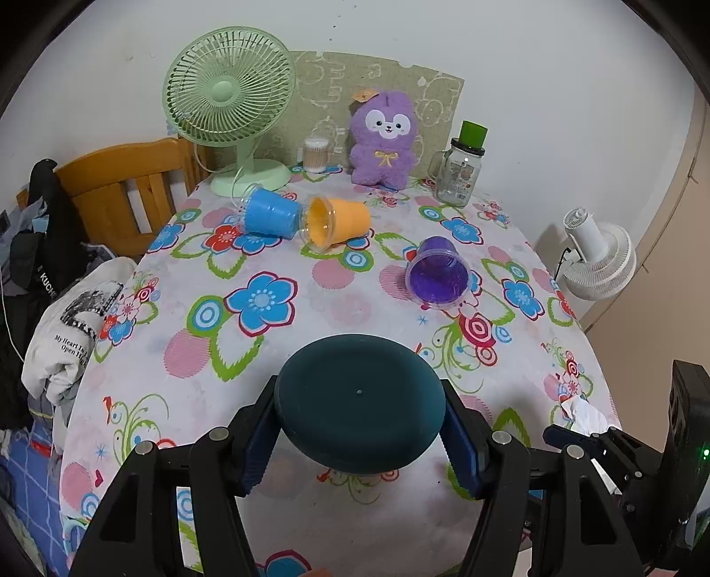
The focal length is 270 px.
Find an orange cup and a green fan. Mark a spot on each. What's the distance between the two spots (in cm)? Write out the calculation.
Orange cup: pixel (333, 221), depth ≈ 32.1 cm
Green fan: pixel (222, 104), depth ≈ 28.1 cm
Offset across the image ≈ 25.8 cm
Depth offset = 32.1 - 28.1 = 4.0 cm
Straight-line distance = √(offset across the image² + depth offset²) = √(25.8² + 4.0²) = 26.1 cm
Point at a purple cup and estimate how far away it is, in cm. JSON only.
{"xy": [437, 275], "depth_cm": 35.7}
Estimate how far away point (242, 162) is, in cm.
45.0
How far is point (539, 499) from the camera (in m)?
0.100
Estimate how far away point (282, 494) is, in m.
0.175
